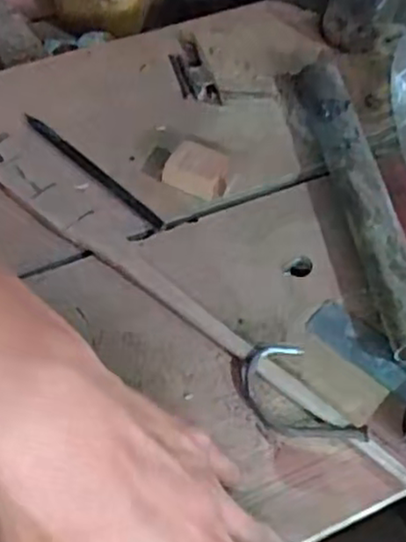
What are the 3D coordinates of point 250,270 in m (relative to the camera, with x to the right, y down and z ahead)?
(0.030, 0.000, 0.459)

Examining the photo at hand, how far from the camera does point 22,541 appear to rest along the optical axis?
0.724ft

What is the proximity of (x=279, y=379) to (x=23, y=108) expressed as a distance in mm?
284

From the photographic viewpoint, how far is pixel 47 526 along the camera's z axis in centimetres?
21.6

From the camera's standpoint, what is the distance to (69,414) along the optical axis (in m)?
0.218

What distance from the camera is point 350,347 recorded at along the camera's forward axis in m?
0.435

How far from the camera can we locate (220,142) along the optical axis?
1.680 feet

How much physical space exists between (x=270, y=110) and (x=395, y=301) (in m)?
0.198

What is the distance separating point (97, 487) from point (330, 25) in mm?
483

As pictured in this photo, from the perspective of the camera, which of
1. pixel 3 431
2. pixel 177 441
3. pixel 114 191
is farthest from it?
pixel 114 191

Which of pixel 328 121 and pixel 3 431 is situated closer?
pixel 3 431

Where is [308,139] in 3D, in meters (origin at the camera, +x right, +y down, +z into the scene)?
(0.077, -0.098, 0.529)

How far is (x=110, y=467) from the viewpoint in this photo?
0.226m

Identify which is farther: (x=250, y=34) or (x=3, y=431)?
(x=250, y=34)

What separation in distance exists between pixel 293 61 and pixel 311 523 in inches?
14.38

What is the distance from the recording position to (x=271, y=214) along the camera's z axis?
48.9cm

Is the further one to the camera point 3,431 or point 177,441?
point 177,441

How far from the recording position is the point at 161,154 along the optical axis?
50.5cm

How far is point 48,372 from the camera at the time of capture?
8.64 inches

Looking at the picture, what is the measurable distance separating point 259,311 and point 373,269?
7.8 centimetres

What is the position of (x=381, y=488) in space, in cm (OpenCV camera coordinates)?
(9.5, 11.9, 38.4)

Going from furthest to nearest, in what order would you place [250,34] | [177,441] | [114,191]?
[250,34] → [114,191] → [177,441]

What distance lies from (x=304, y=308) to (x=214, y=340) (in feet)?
0.221
